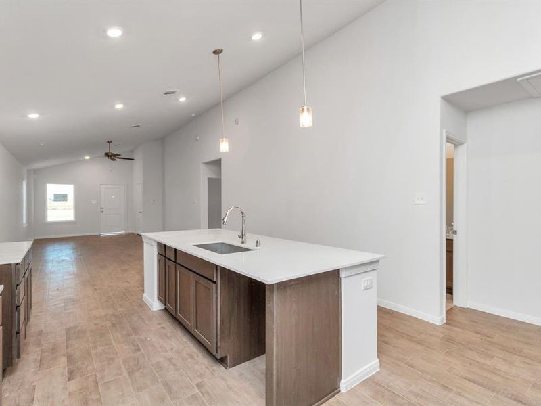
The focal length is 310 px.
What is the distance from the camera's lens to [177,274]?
9.82 feet

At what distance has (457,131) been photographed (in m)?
3.39

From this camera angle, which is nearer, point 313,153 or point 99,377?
point 99,377

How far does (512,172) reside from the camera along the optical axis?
3225 mm

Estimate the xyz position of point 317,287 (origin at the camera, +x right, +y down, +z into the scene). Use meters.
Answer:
(0.29, 0.53, 1.91)

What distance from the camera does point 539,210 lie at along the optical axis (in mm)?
3055

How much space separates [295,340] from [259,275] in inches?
17.7

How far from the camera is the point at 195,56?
395 centimetres

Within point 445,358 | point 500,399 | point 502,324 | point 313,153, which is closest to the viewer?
point 500,399

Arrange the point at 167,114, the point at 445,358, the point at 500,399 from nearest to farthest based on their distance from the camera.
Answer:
the point at 500,399, the point at 445,358, the point at 167,114

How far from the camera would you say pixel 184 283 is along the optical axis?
2.83 meters

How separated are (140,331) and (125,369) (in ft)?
2.31

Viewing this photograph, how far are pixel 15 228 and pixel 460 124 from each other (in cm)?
944

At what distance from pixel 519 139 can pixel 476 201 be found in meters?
0.75

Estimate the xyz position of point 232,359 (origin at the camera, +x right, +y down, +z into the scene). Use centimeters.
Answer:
(-29, 120, 234)

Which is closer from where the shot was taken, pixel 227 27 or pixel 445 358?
pixel 445 358

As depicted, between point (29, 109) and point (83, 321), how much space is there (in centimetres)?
314

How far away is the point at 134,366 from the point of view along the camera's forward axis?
2.35 meters

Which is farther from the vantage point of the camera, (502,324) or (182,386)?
(502,324)

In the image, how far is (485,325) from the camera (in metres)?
3.05

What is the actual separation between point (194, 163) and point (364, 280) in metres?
6.56

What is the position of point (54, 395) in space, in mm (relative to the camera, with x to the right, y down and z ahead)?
(-1413, 1258, 1979)

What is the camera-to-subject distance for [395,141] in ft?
11.4
